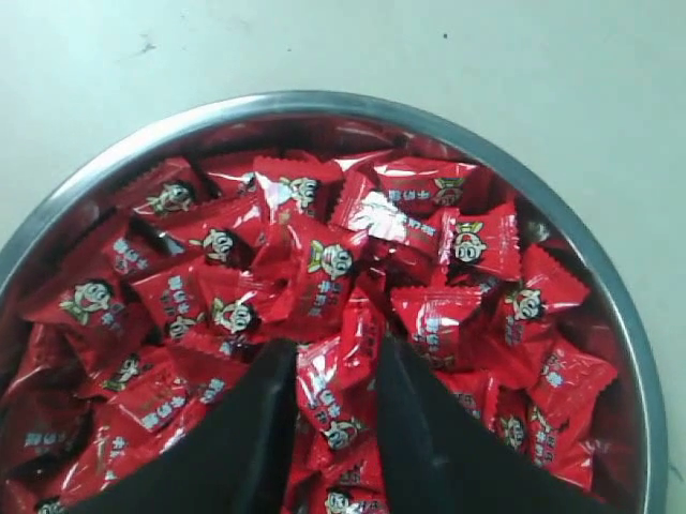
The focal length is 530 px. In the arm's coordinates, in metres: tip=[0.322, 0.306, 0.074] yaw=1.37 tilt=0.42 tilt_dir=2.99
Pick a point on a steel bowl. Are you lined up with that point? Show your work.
Steel bowl: pixel (341, 122)
Spot straight below the gripper: (339, 345)
Gap right in the image ~ -0.001 m
Gap up in the image ~ 0.076 m
Image right, in the arm's axes = (cos(yaw), sin(yaw)) = (cos(1.37), sin(1.37)) = (0.199, 0.980)
Image up, in the arm's axes = (-sin(yaw), cos(yaw)) = (-0.980, 0.199)
Move = gap right * image right + gap up * image up = -0.001 * (0.199, 0.980) + 0.076 * (-0.980, 0.199) = (-0.075, 0.014) m
Target = tip + move = (0.322, 0.306) + (-0.075, 0.014) = (0.247, 0.320) m
Distance to move = sqrt((-0.075)**2 + 0.014**2) = 0.076 m
Lined up (within 0.02 m)? 0.076 >= 0.02, so no
